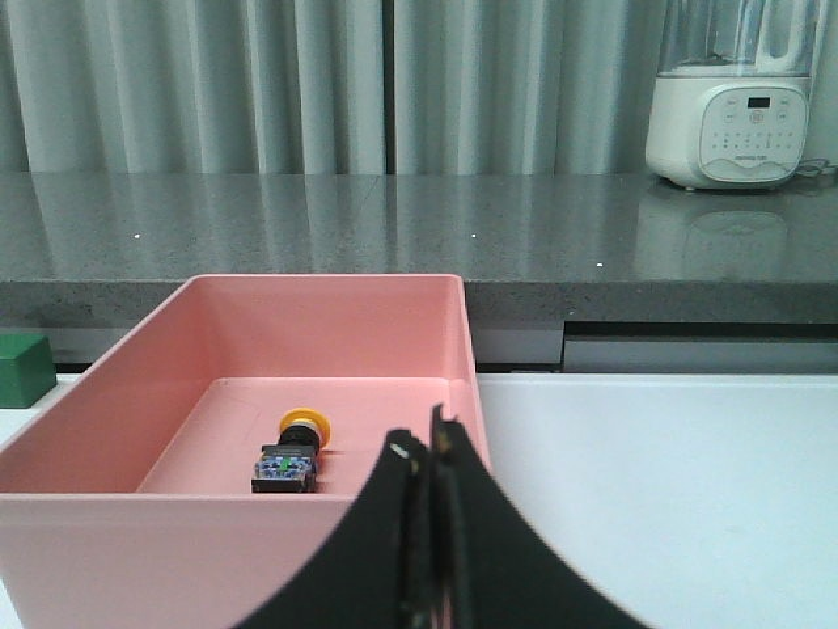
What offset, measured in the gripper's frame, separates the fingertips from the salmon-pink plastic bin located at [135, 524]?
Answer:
5.0 in to the left / 4.9 in down / 5.3 in forward
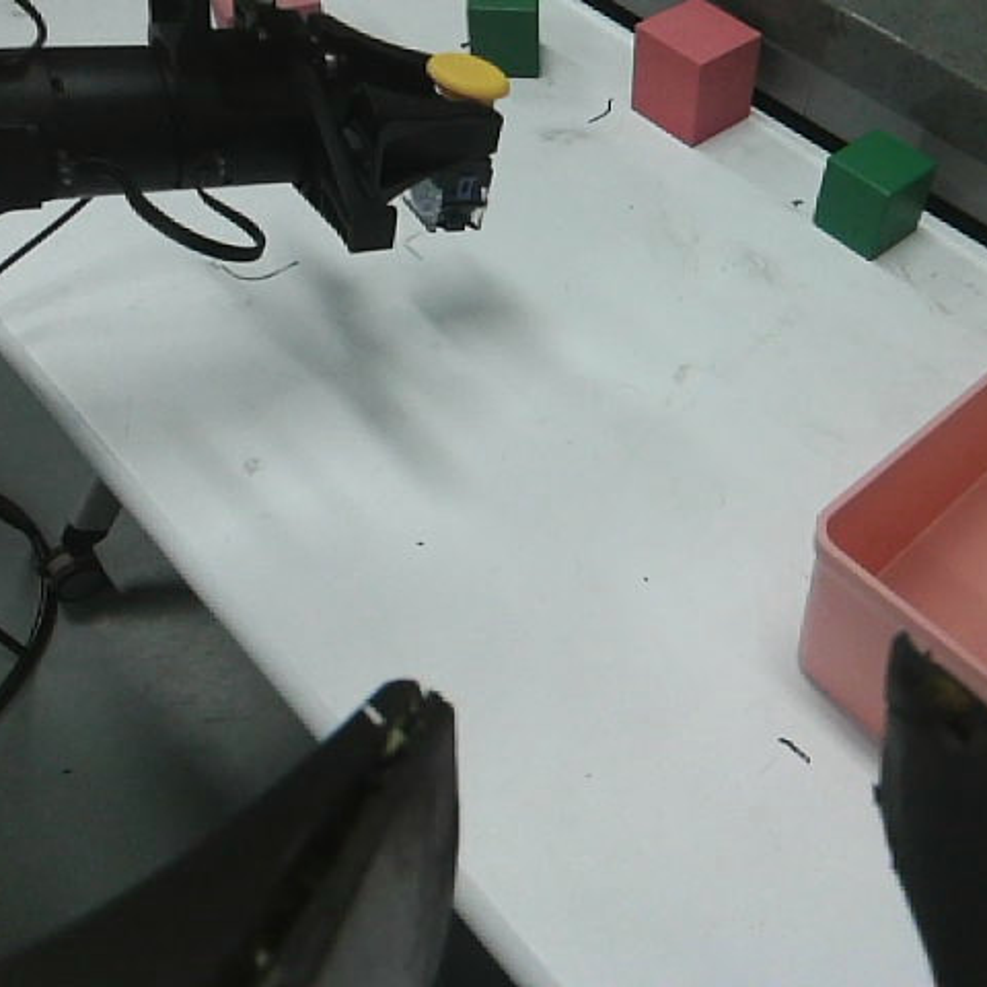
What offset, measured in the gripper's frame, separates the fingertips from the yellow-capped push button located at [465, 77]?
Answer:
3.5 in to the left / 3.0 in up / 15.9 in forward
